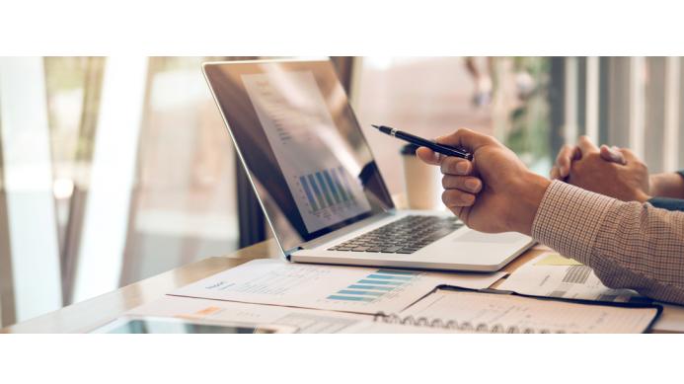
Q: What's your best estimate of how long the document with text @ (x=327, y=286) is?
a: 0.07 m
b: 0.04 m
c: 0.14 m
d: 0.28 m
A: d
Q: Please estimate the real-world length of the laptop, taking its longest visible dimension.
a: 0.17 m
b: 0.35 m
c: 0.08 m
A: b
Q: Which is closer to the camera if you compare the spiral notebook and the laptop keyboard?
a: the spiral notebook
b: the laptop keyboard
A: a
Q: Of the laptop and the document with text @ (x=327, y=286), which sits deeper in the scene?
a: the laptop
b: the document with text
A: a
